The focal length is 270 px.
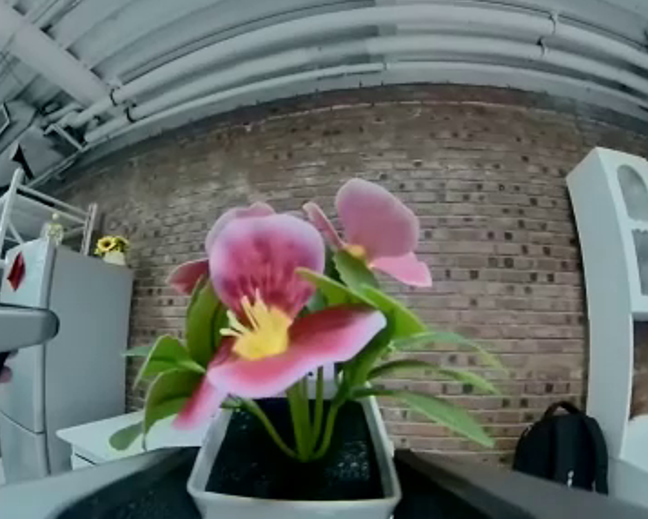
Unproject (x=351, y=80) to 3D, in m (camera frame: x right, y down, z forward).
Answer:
(0.170, -1.039, 1.517)

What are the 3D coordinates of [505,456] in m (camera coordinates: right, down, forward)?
(0.801, 0.781, 0.867)

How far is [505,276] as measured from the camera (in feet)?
3.598

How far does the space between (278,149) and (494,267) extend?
1197 mm

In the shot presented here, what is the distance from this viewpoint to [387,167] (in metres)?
1.326

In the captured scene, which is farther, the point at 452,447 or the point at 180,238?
the point at 180,238

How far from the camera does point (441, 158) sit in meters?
1.302

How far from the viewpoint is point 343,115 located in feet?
4.800

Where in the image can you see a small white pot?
(294,498)

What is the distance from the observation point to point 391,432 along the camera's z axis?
3.193 ft

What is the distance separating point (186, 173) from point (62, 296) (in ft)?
3.189

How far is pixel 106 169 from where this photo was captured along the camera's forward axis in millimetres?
1726

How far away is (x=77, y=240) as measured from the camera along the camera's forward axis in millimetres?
1533

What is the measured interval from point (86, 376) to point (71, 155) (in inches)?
70.22

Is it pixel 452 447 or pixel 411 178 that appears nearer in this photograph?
pixel 452 447

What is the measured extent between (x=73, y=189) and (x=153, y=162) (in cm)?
93.8

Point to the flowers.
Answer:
[278,307]

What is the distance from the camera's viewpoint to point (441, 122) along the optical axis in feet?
4.482

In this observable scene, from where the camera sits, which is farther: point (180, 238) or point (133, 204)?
point (133, 204)
